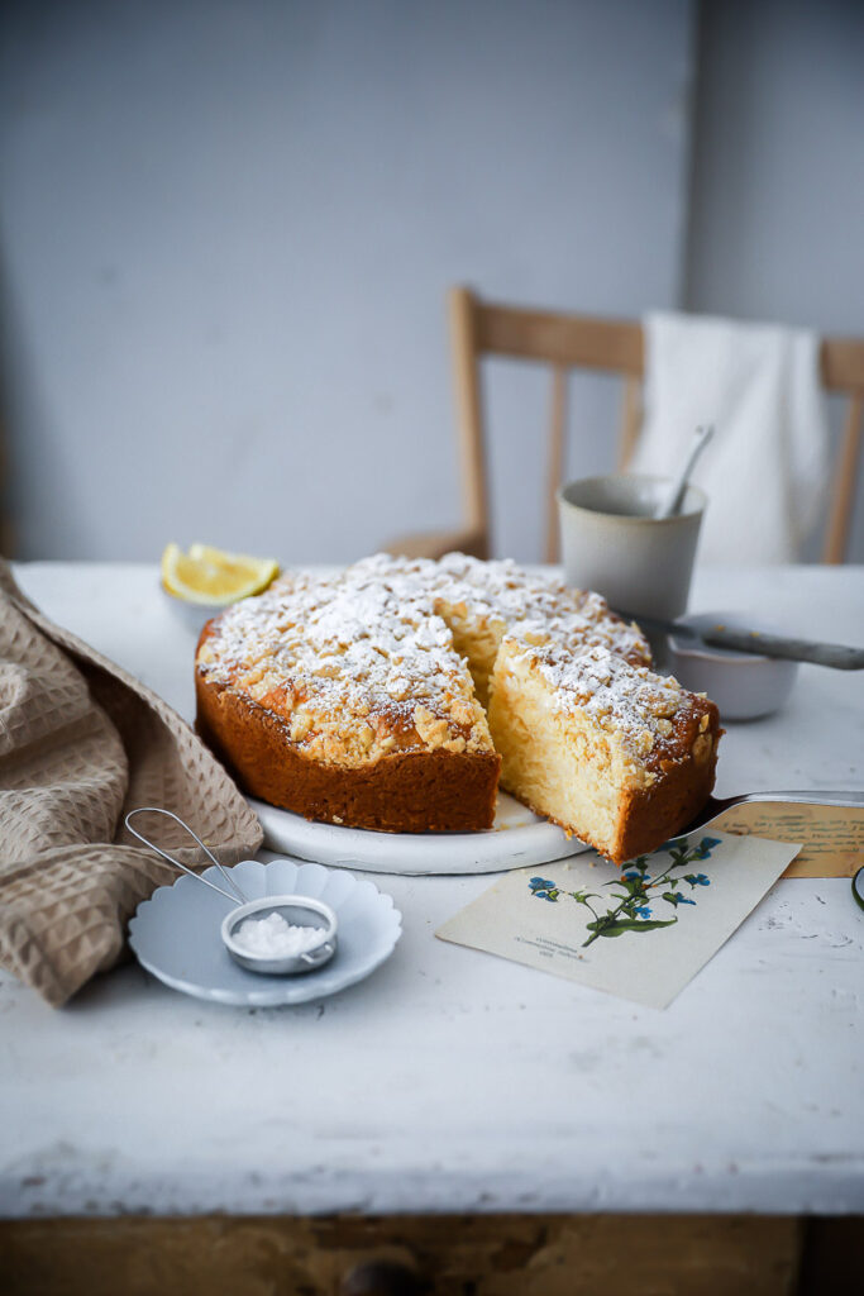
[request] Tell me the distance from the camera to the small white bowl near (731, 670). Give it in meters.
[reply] 0.903
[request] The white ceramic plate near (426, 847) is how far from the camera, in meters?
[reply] 0.779
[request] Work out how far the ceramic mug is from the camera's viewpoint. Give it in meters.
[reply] 0.933
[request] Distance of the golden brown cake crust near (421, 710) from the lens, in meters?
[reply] 0.786
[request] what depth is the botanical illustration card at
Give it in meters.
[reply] 0.750
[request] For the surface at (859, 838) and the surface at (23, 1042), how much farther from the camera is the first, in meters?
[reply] 0.114
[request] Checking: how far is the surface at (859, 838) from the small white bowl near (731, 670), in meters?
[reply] 0.142
